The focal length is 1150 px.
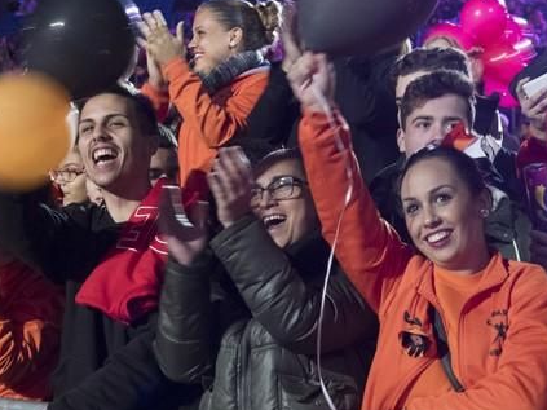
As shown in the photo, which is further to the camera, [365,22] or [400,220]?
[400,220]

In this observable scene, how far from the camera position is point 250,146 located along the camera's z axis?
11.3 ft

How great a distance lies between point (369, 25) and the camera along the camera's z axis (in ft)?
8.41

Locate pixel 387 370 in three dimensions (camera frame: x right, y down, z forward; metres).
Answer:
(0.25, 0.36, 2.50)

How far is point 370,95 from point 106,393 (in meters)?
1.40

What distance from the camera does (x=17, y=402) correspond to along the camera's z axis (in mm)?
2919

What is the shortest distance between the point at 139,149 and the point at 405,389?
1150 mm

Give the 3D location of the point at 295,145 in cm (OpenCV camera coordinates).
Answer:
(7, -19, 366)

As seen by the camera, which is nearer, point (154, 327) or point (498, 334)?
point (498, 334)

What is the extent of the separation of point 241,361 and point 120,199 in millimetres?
720

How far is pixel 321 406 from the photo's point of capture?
2.63 metres

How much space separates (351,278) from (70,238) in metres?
0.89

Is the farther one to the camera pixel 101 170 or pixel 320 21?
pixel 101 170

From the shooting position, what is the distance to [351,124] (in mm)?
3717

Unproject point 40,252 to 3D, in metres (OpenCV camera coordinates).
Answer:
(-0.62, 0.13, 3.09)

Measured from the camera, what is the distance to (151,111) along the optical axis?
3294 millimetres

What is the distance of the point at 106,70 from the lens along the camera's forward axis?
315cm

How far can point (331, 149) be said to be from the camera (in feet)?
8.55

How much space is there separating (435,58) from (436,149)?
739mm

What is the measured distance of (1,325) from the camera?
10.4 feet

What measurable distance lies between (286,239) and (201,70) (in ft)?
4.46
